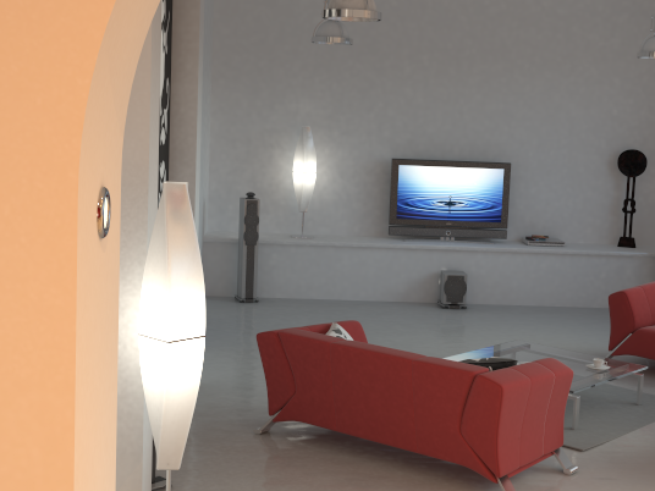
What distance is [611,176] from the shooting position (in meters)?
12.6

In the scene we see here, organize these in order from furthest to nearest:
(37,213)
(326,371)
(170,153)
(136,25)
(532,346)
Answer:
(532,346)
(170,153)
(326,371)
(136,25)
(37,213)

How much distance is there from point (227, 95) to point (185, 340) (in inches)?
296

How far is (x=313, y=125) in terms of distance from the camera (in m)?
12.4

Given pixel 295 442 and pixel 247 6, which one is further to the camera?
pixel 247 6

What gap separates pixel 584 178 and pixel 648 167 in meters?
0.76

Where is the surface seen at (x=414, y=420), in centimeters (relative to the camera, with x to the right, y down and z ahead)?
(51, 102, 632)

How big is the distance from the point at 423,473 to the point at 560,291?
6022mm

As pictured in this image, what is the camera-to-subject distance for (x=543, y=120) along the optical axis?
1244 cm

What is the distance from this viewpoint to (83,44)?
1.88 meters

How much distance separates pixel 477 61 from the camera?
1232 centimetres

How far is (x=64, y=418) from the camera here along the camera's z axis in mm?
1965

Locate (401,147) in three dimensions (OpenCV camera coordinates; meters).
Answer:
(0.85, -1.13, 12.42)

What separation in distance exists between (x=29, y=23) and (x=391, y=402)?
4783mm

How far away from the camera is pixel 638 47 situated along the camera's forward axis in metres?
12.4

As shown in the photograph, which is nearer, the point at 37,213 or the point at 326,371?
the point at 37,213

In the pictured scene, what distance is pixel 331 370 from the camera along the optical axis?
6.62m

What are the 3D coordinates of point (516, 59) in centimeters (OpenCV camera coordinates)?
(216, -214, 1233)

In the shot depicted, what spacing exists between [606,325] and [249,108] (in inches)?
181

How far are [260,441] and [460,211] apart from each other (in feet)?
19.3

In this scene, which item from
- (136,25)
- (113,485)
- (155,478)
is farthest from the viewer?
(155,478)

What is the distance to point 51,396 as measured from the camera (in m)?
1.96

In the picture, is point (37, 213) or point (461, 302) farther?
point (461, 302)
